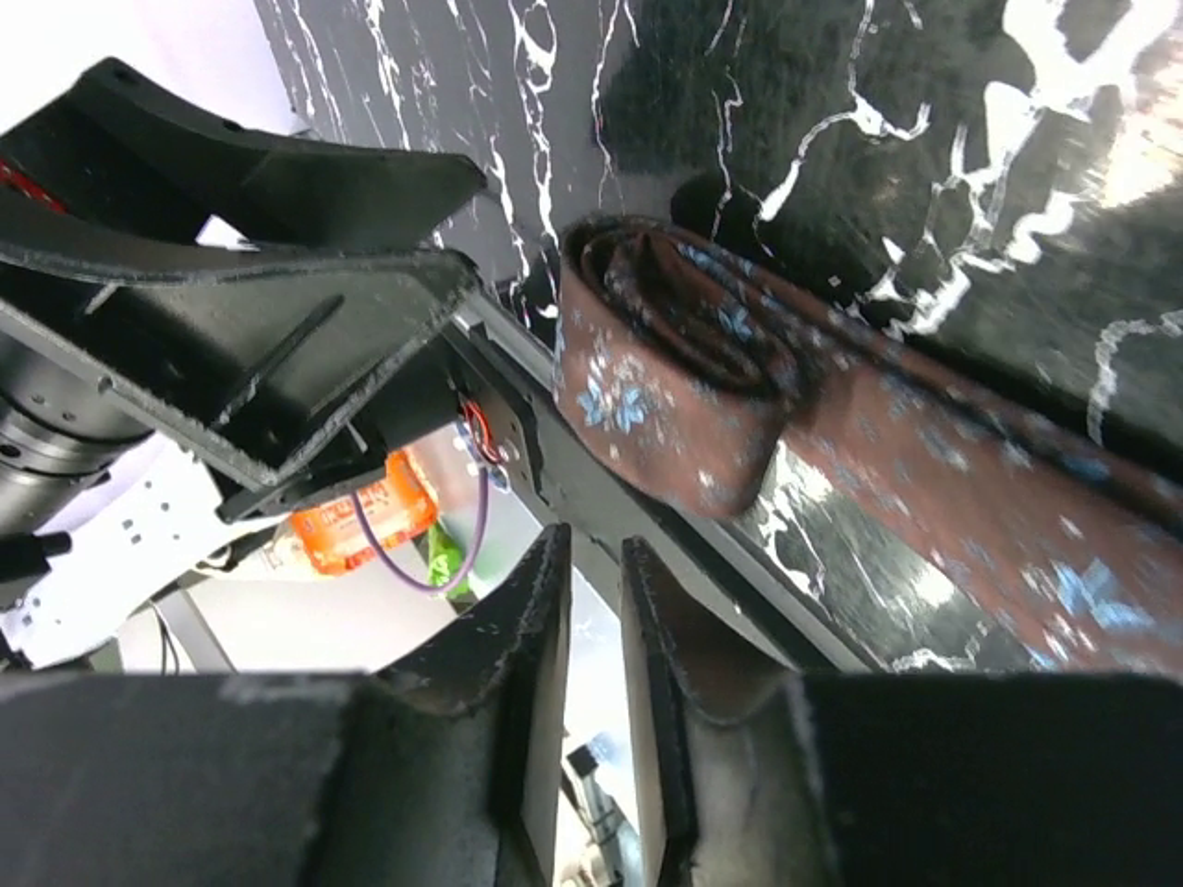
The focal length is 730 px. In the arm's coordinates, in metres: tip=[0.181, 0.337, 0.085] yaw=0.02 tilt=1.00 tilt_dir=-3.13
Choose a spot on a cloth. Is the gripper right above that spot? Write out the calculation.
Cloth: at (695, 361)
Where the gripper would land: (740, 463)
Error right in the picture: about -0.020 m
Error up in the picture: about 0.014 m
Picture right, in the arm's axes = (cos(yaw), sin(yaw)) = (cos(0.02), sin(0.02)) = (1.000, 0.020)
Picture up, in the arm's axes = (-sin(yaw), cos(yaw)) = (-0.020, 1.000)
Move = error right * picture right + error up * picture up = -0.020 * (1.000, 0.020) + 0.014 * (-0.020, 1.000) = (-0.020, 0.014) m
New position = tip + move = (0.181, 0.337) + (-0.020, 0.014) = (0.161, 0.351) m
Length of the move = sqrt((-0.020)^2 + 0.014^2) = 0.024 m
Lined up (within 0.02 m)? 0.024 >= 0.02, so no
